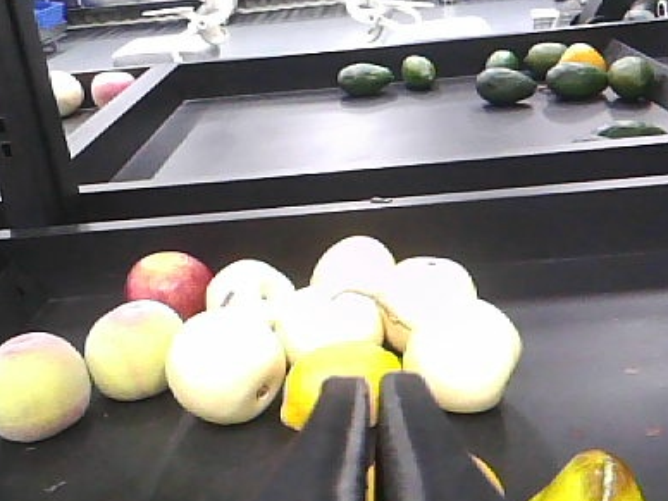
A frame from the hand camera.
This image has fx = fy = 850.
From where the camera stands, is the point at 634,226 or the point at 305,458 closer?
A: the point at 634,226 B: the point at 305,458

B

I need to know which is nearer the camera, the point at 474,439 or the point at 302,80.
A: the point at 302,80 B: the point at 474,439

B

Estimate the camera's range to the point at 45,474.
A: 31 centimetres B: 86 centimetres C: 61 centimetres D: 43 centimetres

C

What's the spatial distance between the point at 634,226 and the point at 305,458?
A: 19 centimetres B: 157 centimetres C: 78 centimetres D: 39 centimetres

C

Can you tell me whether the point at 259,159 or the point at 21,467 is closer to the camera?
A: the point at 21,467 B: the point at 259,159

A

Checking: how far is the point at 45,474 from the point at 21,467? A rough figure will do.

2 centimetres

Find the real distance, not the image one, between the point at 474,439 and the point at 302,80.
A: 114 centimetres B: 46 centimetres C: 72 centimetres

A

